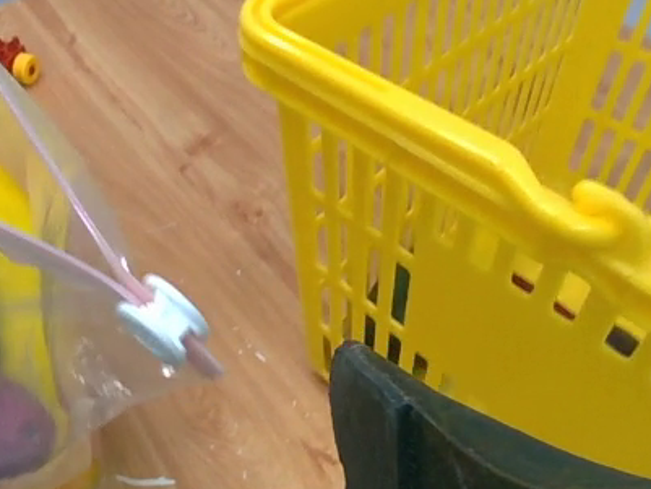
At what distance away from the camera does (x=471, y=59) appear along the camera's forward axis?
1.305 feet

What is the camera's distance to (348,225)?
297mm

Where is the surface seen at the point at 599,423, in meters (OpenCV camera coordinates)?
(0.091, 0.061, 0.256)

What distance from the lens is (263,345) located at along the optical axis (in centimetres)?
44.4

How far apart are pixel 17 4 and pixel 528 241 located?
66.9 cm

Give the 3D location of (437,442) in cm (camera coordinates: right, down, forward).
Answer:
(1.4, 2.5, 9.1)

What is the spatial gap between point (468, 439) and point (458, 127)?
5.44 inches

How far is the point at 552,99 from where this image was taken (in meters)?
0.508

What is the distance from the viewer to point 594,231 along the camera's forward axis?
19.2 centimetres

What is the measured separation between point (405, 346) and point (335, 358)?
18.5 centimetres

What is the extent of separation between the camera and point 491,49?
40.9 centimetres

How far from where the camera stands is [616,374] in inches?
9.24

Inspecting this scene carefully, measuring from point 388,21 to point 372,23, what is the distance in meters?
0.027

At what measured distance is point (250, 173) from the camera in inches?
21.62

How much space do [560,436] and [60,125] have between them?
0.462 m

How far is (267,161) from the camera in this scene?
22.06 inches

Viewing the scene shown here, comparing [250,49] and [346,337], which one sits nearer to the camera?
[250,49]

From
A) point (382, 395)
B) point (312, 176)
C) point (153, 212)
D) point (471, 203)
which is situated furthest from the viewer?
point (153, 212)

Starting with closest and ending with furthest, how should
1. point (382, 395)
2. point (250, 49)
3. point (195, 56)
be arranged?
point (382, 395), point (250, 49), point (195, 56)

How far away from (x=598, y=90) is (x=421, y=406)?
474 mm

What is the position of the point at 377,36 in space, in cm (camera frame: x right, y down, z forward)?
(2.1, -9.1, 31.8)

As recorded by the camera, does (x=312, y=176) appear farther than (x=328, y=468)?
No

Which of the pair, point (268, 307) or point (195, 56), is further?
point (195, 56)
